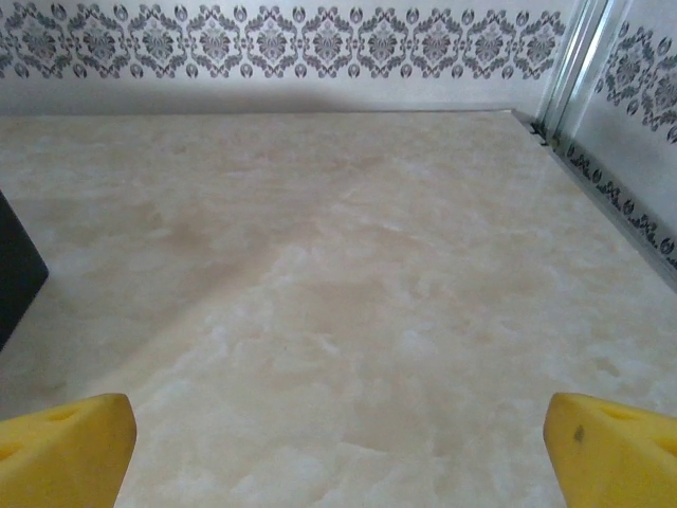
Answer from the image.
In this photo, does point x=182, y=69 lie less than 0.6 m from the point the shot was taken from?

yes

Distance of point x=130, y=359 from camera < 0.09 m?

no

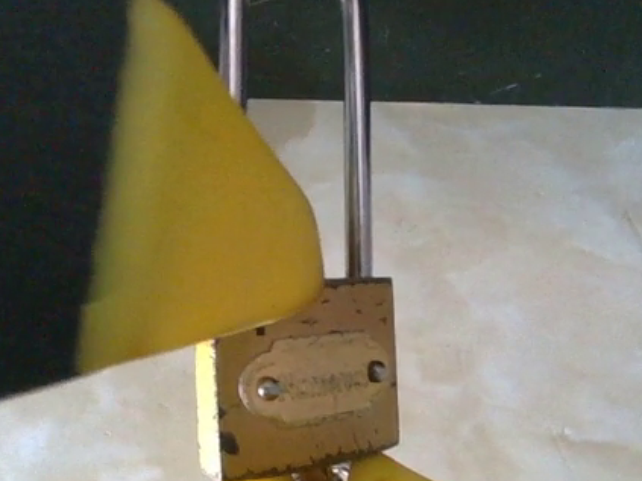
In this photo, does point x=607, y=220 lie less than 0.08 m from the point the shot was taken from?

no

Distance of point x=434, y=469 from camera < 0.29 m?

yes

